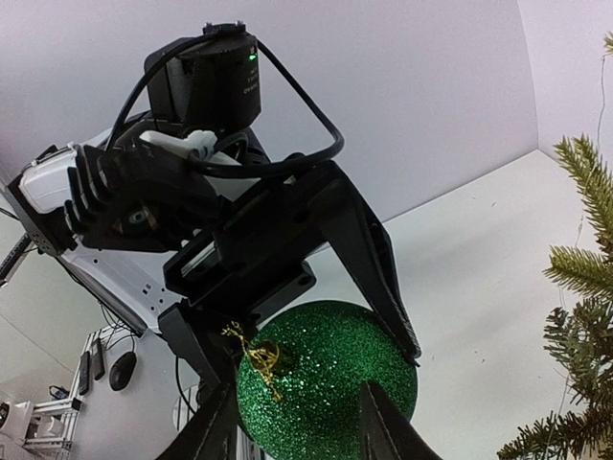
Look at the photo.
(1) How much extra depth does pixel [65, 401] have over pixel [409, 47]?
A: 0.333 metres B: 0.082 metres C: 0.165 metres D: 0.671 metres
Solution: C: 0.165 metres
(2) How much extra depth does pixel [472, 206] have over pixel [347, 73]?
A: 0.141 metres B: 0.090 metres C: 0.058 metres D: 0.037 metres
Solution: B: 0.090 metres
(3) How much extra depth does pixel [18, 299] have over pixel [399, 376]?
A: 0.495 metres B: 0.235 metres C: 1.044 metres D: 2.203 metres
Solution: C: 1.044 metres
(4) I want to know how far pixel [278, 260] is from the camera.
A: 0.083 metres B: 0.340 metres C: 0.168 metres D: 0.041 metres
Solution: C: 0.168 metres
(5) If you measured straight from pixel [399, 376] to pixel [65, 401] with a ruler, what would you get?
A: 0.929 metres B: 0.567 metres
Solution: A: 0.929 metres
